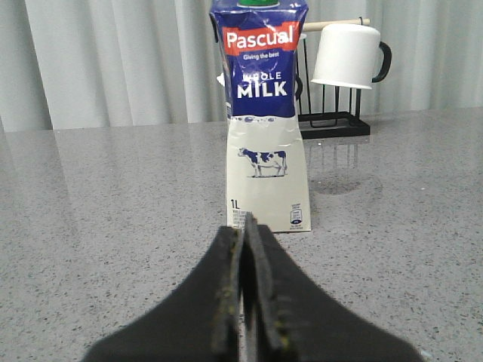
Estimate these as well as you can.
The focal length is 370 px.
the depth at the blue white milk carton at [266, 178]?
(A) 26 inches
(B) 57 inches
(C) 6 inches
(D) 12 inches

(D)

